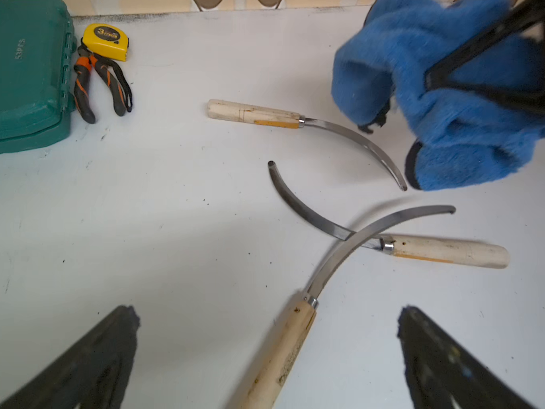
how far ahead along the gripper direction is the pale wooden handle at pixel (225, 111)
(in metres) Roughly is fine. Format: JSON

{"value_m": 0.30}

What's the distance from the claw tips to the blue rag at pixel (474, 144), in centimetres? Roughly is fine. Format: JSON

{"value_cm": 19}

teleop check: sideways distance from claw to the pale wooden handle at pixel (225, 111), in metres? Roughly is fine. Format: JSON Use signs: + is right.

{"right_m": -0.06}

